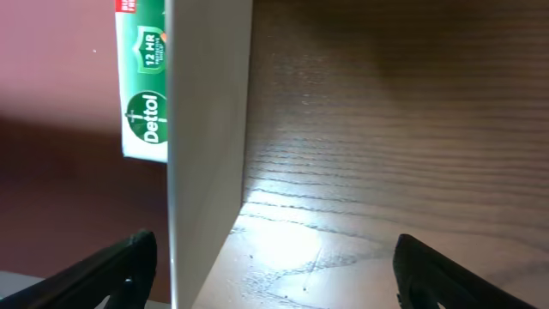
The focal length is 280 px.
Q: fingertip offset to the green-and-white carton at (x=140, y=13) in gripper frame (centimeters)?
A: 5.5 left; 7.6 up; 5.7 forward
